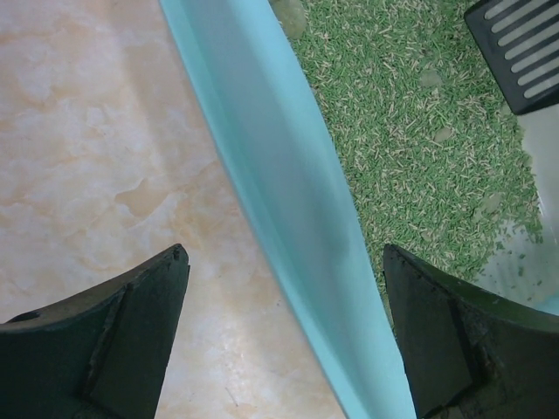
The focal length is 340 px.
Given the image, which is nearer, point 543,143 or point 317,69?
point 317,69

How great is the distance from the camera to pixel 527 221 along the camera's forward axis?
0.365m

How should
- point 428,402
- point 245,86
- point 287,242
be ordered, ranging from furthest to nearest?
point 287,242
point 245,86
point 428,402

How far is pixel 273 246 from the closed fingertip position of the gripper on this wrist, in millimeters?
66

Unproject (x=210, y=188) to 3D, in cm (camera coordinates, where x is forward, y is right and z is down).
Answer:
(30.1, -6.4, -1.9)

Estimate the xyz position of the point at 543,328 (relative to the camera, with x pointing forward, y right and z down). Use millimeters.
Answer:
(63, 49, 22)

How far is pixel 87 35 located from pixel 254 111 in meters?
0.208

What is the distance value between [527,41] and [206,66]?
0.770ft

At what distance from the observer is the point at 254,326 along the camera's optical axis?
0.991ft

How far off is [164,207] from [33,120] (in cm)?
12.5

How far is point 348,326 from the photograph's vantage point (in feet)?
0.632

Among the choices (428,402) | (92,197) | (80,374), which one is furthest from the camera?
(92,197)

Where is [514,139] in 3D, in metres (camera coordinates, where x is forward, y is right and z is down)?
(0.355, 0.242, -0.075)

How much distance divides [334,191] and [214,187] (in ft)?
0.534

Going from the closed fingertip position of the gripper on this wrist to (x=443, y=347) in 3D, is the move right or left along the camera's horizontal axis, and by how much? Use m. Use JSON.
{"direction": "right", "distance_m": 0.042}

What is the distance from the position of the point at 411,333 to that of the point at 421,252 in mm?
237

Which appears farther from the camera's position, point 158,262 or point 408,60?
point 408,60

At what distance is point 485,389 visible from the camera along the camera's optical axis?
7.3 cm

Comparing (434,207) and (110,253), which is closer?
(110,253)

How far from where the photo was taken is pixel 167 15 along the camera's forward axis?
0.213 meters

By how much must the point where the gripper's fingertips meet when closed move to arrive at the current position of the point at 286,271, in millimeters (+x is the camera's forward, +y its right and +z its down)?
(66, 1, 20)

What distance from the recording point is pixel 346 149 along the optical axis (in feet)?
1.032

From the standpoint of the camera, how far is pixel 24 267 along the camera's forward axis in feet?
0.876

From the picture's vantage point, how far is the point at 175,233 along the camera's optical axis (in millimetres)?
293

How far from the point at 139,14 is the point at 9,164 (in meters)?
0.167

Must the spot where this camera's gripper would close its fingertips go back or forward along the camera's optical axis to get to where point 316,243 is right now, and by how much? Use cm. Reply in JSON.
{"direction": "forward", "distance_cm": 3.4}

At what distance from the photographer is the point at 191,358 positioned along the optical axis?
28.9 cm
